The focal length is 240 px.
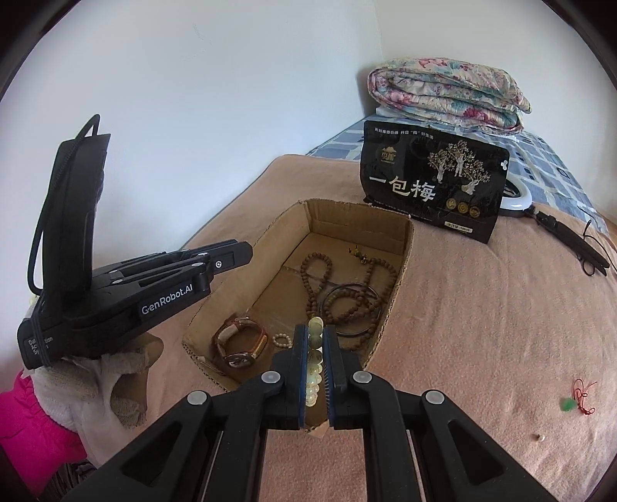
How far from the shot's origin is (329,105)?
715 mm

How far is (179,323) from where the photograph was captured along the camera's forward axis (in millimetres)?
305

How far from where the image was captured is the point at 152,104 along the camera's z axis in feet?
0.914

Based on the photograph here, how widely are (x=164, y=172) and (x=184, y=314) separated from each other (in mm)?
269

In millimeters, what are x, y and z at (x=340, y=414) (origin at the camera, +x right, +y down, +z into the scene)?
(9, 44, 61)

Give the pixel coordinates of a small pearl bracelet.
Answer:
(280, 340)

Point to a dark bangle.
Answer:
[353,309]

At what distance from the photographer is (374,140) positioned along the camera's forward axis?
335 millimetres

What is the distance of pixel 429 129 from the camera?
270 millimetres

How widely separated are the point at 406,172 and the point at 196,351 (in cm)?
37.6

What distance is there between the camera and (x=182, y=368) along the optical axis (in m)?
0.257

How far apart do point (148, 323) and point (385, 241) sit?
0.956 feet

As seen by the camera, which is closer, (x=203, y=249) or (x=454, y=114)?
(x=203, y=249)

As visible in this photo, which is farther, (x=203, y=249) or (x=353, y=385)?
(x=203, y=249)

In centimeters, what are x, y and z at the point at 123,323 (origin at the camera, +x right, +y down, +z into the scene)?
(-7.8, 2.3, 7.5)

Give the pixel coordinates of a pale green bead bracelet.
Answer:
(314,367)

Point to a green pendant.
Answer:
[577, 398]

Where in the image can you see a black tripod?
(571, 239)

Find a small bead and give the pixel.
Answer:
(540, 436)

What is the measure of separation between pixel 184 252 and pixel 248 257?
5.4 centimetres

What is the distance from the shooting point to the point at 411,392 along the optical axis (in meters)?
0.193

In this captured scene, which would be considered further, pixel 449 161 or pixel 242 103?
pixel 242 103

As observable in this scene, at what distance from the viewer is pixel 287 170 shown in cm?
55.1
